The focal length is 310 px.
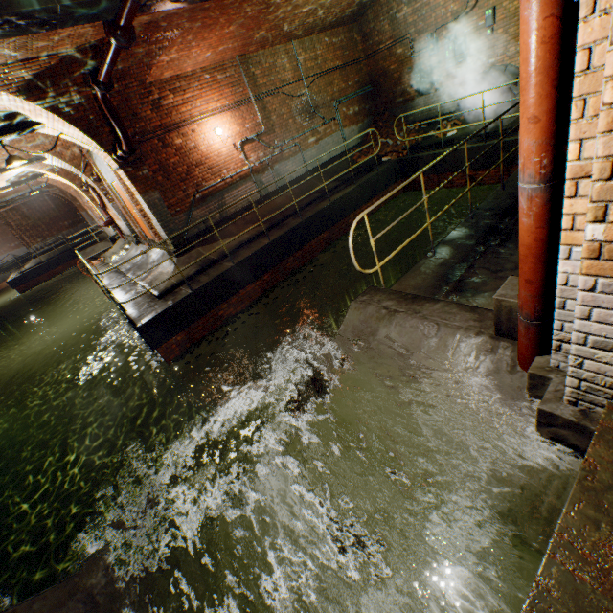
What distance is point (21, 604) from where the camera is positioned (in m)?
2.40

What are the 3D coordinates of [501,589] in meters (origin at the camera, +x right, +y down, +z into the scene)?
(1.19, 1.73, 1.87)

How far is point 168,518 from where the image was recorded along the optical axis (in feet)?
9.44

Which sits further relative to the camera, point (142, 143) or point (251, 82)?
point (251, 82)

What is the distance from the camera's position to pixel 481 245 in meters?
4.62

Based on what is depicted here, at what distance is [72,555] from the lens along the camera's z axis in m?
8.79

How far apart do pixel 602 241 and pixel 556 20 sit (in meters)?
0.99

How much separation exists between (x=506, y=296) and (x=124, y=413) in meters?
15.2

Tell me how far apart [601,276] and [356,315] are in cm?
261

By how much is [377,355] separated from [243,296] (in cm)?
554

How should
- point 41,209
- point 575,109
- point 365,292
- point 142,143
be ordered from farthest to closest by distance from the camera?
point 41,209, point 142,143, point 365,292, point 575,109

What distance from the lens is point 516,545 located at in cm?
200

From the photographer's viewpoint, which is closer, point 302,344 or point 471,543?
point 471,543

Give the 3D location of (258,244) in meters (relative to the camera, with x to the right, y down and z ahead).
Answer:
(-1.36, -1.73, 8.59)

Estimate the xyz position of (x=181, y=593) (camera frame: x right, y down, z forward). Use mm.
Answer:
(-950, 2181, 2330)

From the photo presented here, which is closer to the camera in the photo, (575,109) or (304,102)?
(575,109)

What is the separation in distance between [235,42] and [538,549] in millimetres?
11214

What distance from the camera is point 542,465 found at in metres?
2.16

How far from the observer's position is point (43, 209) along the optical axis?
25.6 meters

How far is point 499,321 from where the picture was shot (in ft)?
8.85

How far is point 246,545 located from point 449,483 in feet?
6.04

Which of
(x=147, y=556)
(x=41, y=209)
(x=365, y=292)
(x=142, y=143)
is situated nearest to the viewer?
(x=147, y=556)

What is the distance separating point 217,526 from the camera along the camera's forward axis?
10.1ft
